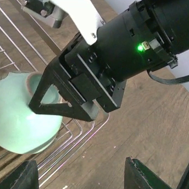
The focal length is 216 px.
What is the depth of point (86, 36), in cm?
18.4
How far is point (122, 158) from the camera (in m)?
0.400
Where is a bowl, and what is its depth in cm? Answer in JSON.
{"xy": [9, 120], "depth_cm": 24.6}
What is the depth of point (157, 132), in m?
0.477
